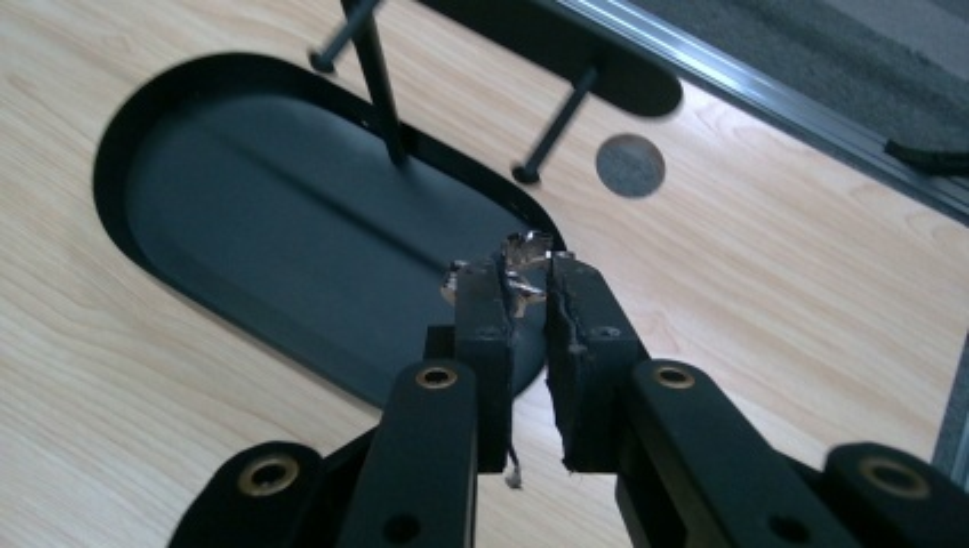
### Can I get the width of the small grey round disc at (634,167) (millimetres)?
47 mm

